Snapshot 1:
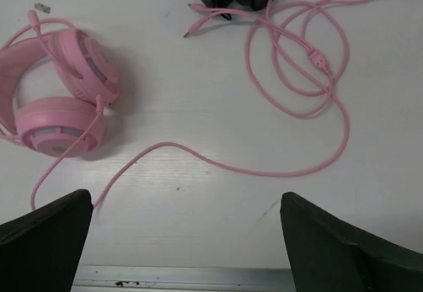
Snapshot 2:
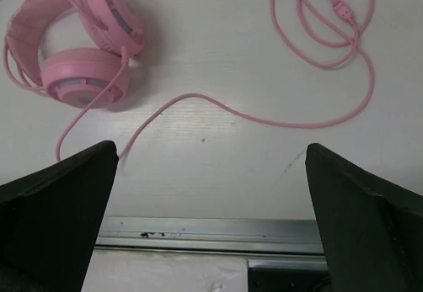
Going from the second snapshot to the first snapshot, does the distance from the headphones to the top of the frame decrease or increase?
increase

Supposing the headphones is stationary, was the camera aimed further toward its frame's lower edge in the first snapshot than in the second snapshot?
no

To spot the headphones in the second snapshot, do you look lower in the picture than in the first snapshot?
no

